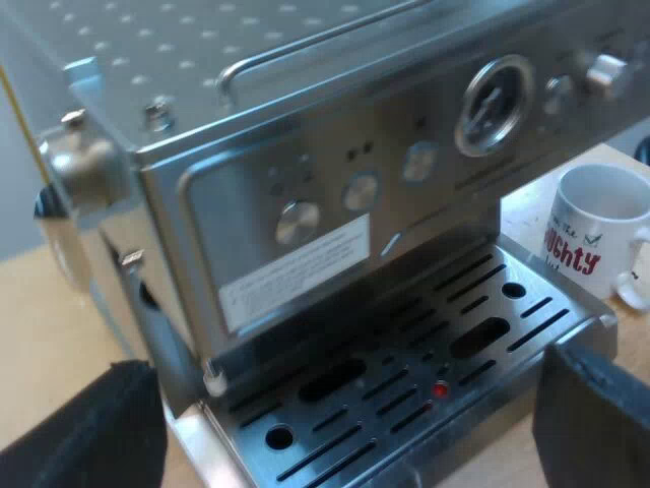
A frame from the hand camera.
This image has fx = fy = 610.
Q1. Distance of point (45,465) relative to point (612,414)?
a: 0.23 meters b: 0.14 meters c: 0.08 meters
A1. c: 0.08 meters

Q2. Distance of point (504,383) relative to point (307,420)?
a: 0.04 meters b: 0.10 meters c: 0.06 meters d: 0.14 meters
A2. d: 0.14 meters

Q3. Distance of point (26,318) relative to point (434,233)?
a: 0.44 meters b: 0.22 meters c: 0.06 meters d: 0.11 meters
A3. a: 0.44 meters

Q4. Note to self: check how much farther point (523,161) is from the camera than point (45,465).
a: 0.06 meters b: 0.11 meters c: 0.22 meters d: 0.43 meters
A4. c: 0.22 meters

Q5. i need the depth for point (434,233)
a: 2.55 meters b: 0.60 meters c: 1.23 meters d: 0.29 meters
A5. d: 0.29 meters

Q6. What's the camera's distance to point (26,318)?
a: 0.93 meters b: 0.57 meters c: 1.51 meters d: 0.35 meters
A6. b: 0.57 meters

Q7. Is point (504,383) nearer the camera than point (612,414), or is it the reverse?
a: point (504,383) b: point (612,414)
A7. b: point (612,414)

